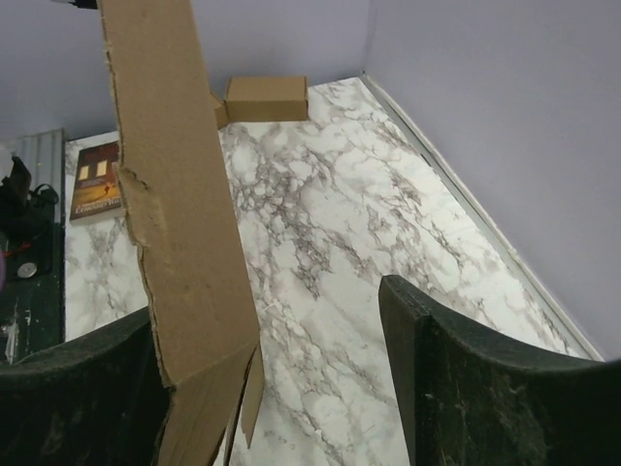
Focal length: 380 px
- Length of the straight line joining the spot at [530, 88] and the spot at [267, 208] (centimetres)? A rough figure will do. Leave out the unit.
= 46
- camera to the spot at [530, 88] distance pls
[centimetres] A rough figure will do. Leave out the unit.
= 55
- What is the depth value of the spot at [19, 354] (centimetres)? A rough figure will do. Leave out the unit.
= 55
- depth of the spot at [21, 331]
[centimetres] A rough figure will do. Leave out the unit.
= 57
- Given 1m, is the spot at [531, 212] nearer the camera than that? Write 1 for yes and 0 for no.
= 1
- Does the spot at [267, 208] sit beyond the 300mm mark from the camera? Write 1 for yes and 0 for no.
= 1
